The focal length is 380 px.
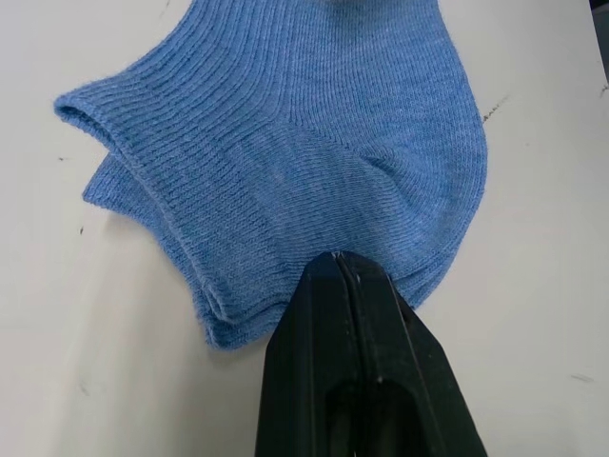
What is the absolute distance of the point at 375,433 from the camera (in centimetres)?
5.6

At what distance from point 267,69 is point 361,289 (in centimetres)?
7.2

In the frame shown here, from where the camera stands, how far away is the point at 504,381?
89 millimetres

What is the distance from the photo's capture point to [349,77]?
0.112 m

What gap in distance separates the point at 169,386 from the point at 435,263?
0.073 metres

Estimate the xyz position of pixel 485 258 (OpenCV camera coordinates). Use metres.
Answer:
(0.048, 0.008, 0.099)

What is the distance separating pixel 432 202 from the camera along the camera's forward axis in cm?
9.8

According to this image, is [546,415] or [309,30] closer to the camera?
[546,415]

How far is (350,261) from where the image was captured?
84 mm

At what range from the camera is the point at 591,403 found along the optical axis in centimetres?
8.7

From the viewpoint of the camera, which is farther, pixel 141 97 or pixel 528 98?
pixel 528 98

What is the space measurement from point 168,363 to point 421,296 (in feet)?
0.214

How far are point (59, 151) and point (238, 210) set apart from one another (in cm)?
7.6

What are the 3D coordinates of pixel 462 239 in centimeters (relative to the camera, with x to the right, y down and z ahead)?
(4.1, 0.3, 9.7)

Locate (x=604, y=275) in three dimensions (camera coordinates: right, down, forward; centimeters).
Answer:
(7.9, 1.3, 9.8)

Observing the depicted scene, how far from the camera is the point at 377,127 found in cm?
10.5

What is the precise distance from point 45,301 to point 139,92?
0.215 ft

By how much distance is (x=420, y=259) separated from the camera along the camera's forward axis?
3.68 inches

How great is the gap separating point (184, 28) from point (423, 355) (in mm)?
99

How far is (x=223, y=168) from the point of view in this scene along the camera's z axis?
89 millimetres

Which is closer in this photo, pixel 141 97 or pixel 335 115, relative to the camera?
pixel 141 97
